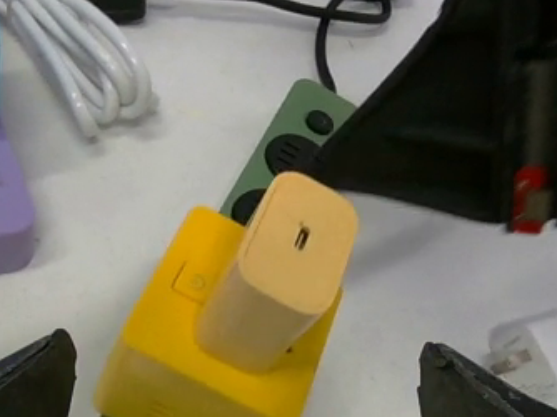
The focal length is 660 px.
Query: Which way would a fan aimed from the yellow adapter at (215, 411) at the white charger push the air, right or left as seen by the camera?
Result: right
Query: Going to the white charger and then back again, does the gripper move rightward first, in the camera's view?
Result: yes
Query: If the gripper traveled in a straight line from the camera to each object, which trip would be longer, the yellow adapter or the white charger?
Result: the white charger
